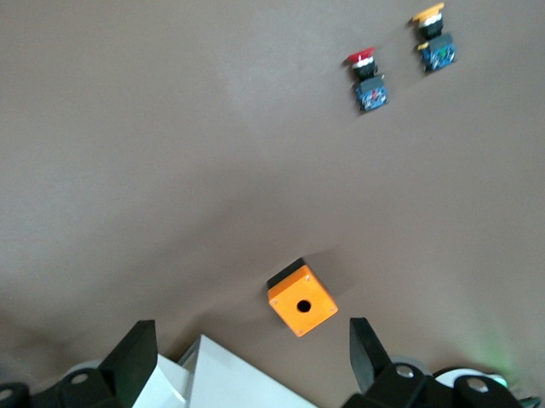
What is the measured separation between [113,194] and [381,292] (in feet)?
1.48

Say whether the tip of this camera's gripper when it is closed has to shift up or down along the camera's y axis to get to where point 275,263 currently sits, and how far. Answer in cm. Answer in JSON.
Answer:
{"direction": "down", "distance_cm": 3.2}

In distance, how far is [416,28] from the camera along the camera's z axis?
454 millimetres

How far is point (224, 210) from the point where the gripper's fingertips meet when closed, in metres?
0.34

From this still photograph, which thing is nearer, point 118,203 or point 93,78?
point 93,78

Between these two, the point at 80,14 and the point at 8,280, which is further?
the point at 8,280

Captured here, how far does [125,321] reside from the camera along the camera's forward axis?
529 millimetres

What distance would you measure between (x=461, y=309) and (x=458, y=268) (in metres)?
0.08

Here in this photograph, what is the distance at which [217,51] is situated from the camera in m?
0.44

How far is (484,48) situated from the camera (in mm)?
467

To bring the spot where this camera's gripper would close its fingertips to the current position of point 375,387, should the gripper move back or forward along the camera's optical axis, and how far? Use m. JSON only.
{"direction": "back", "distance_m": 0.065}

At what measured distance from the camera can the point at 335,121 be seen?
47.7 centimetres

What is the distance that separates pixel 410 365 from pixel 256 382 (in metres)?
0.49

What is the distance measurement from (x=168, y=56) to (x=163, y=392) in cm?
47.3

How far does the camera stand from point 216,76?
45.0 cm

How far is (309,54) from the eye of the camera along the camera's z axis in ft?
1.48

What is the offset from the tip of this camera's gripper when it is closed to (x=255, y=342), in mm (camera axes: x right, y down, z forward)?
(-22, 173, 393)

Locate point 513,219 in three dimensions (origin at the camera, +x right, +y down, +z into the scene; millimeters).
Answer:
(395, 24, 539)

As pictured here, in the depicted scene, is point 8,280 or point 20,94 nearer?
point 20,94

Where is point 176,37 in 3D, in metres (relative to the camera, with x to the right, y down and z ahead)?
(-0.130, -0.223, 0.434)

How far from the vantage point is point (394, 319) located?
568mm

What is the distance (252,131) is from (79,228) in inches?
11.61

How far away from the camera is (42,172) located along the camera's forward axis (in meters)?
0.46

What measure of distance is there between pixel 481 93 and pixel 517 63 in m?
0.06

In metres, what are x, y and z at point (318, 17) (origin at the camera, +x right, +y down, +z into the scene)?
(0.059, -0.254, 0.441)
